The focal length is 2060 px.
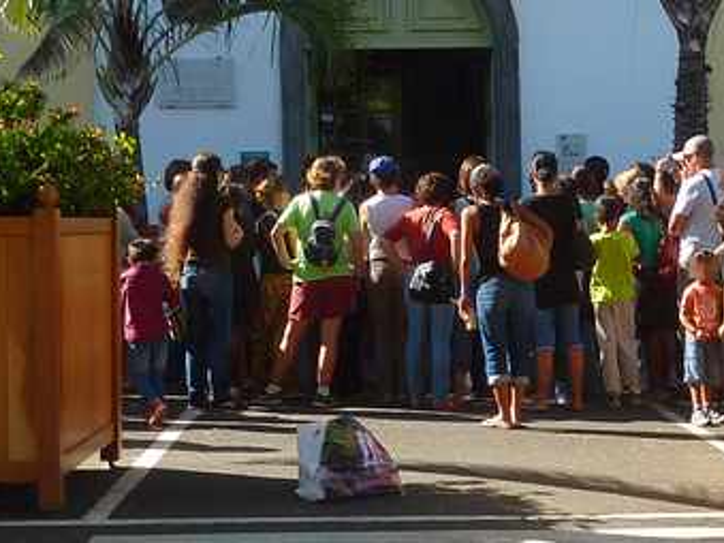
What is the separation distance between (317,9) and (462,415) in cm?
527

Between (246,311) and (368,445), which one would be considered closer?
(368,445)

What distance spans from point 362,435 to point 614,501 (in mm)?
1076

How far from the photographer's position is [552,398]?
12.5 metres

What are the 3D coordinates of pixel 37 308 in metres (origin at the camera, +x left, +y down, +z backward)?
(1.22, 0.14, -7.85)

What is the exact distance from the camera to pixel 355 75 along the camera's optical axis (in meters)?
18.7

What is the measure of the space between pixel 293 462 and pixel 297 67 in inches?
333

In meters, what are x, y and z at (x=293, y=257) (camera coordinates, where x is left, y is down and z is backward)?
(0.40, -0.08, -12.05)

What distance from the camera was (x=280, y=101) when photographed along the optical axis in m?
17.8

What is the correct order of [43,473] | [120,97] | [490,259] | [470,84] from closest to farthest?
[43,473] < [490,259] < [120,97] < [470,84]

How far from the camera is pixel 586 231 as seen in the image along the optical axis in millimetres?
11973

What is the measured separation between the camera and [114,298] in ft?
30.0

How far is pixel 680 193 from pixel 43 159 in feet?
16.3

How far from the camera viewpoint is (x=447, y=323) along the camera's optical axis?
38.6 ft

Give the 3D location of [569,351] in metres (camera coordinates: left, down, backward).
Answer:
(-1.19, 0.46, -11.82)

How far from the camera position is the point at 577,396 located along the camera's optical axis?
11.9m

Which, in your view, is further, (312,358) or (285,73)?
(285,73)

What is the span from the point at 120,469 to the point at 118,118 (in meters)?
7.45

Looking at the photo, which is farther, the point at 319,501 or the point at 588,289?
the point at 588,289

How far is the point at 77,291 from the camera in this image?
330 inches

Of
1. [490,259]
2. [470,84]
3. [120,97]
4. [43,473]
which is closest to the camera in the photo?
[43,473]

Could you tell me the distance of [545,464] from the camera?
378 inches

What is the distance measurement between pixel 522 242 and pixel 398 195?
1388 mm
